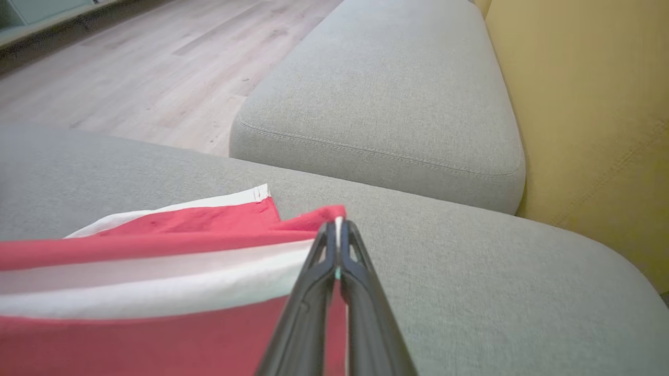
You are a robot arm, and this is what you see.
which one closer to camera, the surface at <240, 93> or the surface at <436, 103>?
The surface at <436, 103>
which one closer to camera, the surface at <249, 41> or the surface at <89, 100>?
The surface at <89, 100>
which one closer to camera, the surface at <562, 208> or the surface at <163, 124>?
The surface at <562, 208>
